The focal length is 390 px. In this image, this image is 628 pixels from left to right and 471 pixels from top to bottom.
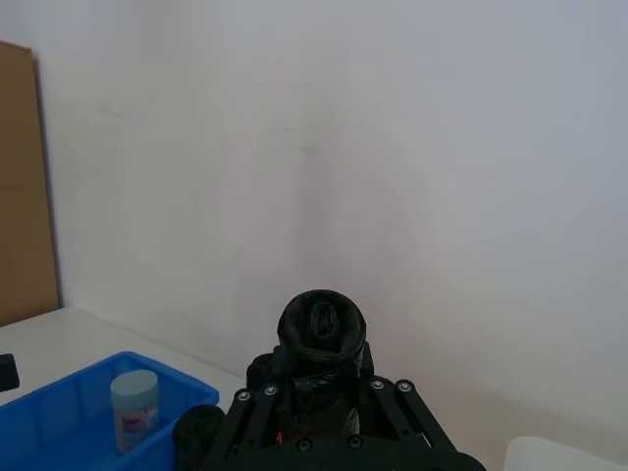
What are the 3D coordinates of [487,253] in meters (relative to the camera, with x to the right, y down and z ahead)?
(0.176, 0.018, 0.388)

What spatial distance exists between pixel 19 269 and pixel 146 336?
0.922 feet

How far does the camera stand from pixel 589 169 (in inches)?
13.09

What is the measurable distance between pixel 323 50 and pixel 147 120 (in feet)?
1.014

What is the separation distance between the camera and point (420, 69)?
15.25 inches

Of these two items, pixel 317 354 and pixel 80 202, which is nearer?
pixel 317 354

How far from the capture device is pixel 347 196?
454 mm

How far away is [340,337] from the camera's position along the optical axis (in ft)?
0.475

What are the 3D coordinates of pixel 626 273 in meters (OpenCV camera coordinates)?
(0.273, 0.032, 0.333)

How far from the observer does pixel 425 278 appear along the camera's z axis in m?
0.426

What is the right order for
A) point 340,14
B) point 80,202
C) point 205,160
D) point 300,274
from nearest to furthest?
point 340,14 → point 300,274 → point 205,160 → point 80,202

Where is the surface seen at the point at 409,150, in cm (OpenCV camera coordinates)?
(10.3, -9.0, 40.8)

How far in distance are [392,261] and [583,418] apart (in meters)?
0.237

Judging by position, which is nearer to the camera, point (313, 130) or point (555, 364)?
point (555, 364)

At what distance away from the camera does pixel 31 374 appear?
0.573 meters

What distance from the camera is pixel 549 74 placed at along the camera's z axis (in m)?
0.334

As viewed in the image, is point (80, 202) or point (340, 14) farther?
point (80, 202)

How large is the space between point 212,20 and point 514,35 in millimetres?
363

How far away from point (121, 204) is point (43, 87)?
269 mm

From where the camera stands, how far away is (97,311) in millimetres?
758

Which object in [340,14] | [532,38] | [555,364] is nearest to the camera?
[532,38]

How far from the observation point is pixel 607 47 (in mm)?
311

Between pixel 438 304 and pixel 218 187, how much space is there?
0.333 metres
